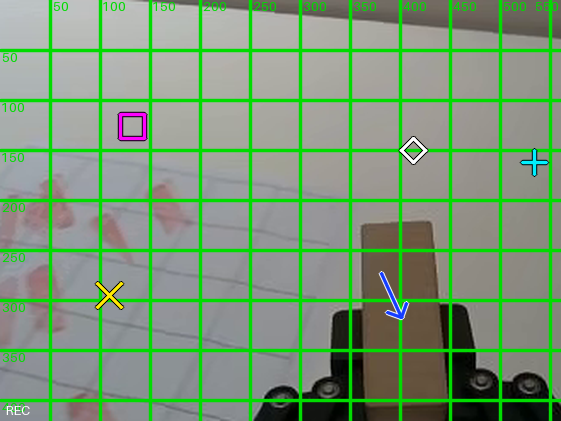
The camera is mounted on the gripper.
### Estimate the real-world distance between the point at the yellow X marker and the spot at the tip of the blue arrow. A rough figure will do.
Roughly 21 cm

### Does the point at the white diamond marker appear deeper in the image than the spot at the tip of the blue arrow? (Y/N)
Y

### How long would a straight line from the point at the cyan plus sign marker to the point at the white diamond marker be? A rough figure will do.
Roughly 7 cm

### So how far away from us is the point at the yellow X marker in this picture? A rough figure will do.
Roughly 33 cm

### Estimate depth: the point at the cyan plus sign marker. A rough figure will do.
Roughly 34 cm

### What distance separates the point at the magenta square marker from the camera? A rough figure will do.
Roughly 40 cm

